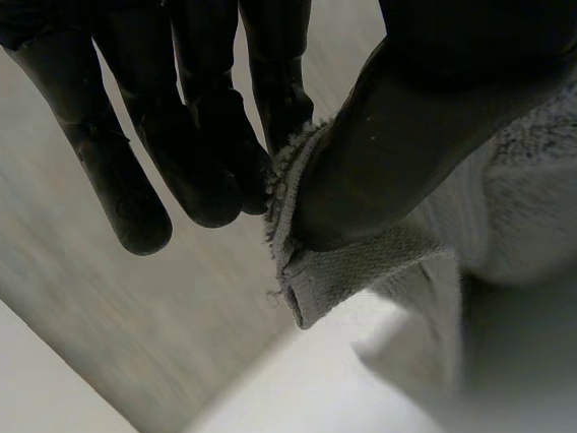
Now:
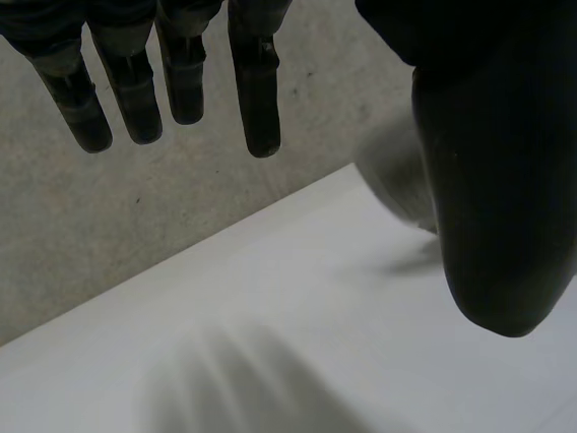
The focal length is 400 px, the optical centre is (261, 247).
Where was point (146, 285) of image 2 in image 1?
[324, 331]
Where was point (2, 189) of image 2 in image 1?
[178, 275]
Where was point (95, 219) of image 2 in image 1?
[257, 280]
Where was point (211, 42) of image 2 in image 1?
[317, 88]
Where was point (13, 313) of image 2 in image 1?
[210, 380]
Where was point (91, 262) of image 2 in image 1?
[263, 320]
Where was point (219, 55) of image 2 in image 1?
[328, 97]
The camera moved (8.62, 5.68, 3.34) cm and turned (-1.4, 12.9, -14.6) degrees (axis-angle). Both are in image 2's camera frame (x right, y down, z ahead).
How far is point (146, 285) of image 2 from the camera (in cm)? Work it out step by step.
Same point in image 1: (324, 331)
Lens distortion: small
With the camera's turn undone = (324, 331) rotated by (1.4, -12.9, 14.6) degrees = (213, 322)
Shift in x = 213 - 146 = 67 px
Pixels from centre = 213 - 261 = -48 px
Depth = (focal length * move right - pixels from centre * move ahead) / shift = (400 * 8.62 - (-48) * 3.34) / 67 = (3448 - (-160.32)) / 67 = 3608.32 / 67 = 53.9 cm
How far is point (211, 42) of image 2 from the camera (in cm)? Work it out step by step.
Same point in image 1: (317, 88)
Lens distortion: small
With the camera's turn undone = (317, 88) rotated by (1.4, -12.9, 14.6) degrees = (267, 87)
Shift in x = 267 - 211 = 56 px
Pixels from centre = 267 - 261 = 6 px
Depth = (focal length * move right - pixels from centre * move ahead) / shift = (400 * 8.62 - 6 * 3.34) / 56 = (3448 - 20.04) / 56 = 3427.96 / 56 = 61.2 cm
